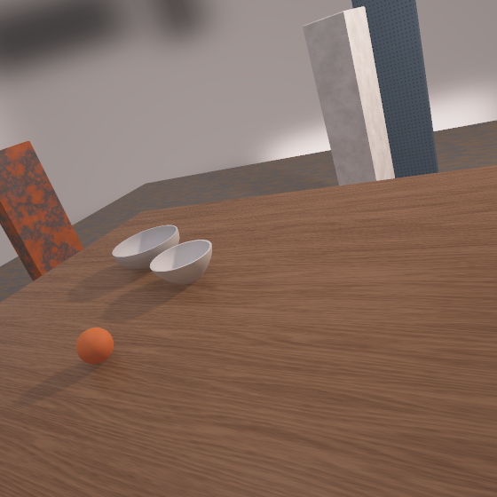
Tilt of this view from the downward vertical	68 deg
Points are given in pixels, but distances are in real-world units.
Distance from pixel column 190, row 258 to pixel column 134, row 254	15.2 centimeters
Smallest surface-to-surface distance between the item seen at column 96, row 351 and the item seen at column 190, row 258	11.2 centimeters
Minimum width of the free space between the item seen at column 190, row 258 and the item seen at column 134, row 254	2.9 centimeters
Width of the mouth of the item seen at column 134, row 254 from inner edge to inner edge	10.8 centimeters
